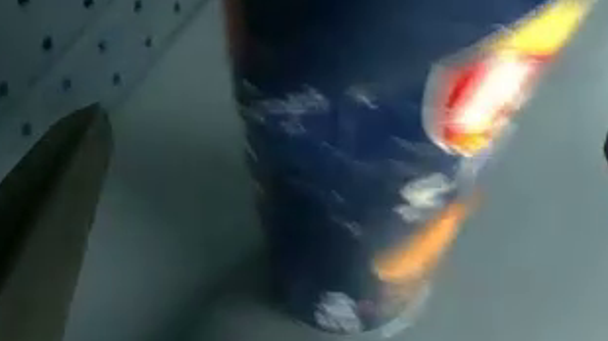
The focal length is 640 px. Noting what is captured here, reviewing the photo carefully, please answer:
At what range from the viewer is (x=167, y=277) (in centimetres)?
26.4

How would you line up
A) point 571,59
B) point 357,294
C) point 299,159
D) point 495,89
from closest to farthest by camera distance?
point 495,89 → point 299,159 → point 357,294 → point 571,59

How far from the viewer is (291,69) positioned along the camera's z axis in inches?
4.59

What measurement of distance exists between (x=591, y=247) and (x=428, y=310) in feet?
0.244

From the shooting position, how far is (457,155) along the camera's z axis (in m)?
0.132

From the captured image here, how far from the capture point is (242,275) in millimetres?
264

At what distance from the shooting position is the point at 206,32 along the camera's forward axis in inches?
12.95

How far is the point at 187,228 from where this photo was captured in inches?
10.80

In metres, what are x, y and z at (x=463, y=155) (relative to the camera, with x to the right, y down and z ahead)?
(0.033, -0.003, 0.133)

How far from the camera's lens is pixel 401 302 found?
0.220 m

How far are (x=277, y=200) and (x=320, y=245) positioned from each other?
0.018 m

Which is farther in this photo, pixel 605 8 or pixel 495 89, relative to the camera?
pixel 605 8

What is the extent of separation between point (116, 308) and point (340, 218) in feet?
0.458

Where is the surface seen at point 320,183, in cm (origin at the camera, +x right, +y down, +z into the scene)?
(0.4, 0.3, 14.2)

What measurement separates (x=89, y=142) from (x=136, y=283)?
160mm

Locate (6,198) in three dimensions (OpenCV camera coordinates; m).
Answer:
(-0.044, 0.004, 0.097)

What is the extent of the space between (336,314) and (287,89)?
115 mm

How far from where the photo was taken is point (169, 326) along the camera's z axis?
254mm

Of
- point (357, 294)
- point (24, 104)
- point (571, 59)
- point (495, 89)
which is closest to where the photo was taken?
point (495, 89)

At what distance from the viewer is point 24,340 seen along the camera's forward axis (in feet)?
0.290

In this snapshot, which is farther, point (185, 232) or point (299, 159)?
point (185, 232)

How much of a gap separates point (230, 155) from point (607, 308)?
16.9 centimetres

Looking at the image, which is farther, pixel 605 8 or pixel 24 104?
pixel 605 8
